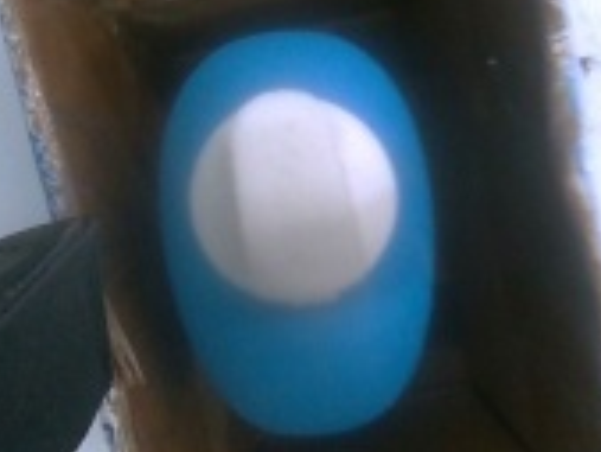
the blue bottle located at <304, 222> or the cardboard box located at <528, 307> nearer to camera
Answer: the blue bottle
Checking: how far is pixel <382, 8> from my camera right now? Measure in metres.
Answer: 0.279 metres
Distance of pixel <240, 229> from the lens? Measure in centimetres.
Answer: 12.0 centimetres
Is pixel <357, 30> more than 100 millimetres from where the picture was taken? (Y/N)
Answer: Y
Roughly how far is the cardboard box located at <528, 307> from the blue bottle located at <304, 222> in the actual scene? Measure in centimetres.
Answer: 9.5 centimetres
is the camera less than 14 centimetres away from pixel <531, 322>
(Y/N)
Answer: N
